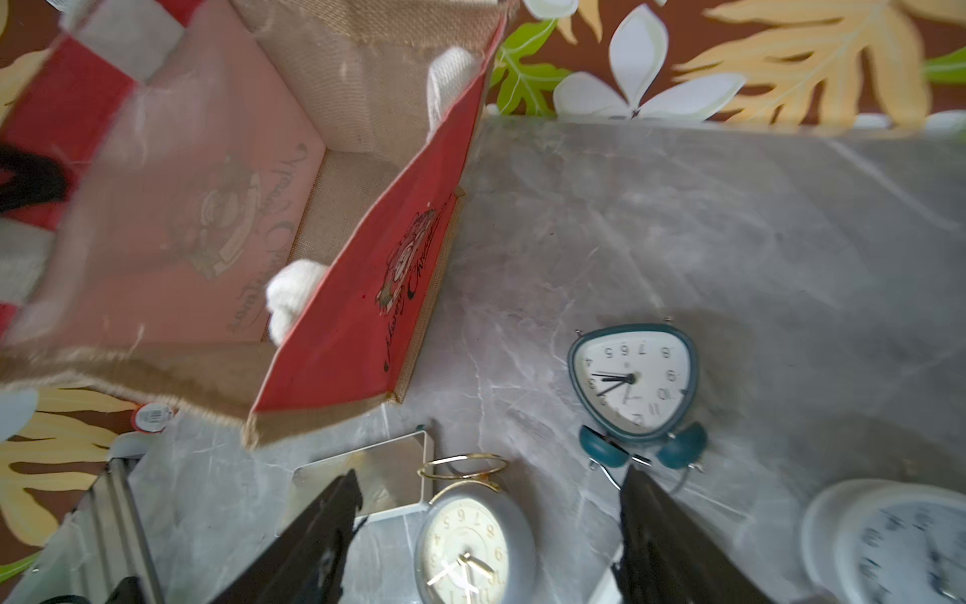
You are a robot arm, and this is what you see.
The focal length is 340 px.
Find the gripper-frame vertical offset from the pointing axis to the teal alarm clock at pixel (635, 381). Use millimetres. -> You'd move 70 mm down.
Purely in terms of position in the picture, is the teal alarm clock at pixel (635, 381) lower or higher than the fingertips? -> The teal alarm clock at pixel (635, 381) is higher in the picture.
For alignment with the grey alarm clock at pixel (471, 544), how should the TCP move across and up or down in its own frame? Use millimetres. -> It's 8 mm left and 162 mm down.
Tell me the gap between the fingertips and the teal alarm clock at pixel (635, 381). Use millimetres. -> I'd put it at 187 mm.
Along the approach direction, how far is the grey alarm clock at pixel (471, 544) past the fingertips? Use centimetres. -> It's 8.0 cm.
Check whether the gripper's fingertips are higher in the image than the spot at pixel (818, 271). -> No.
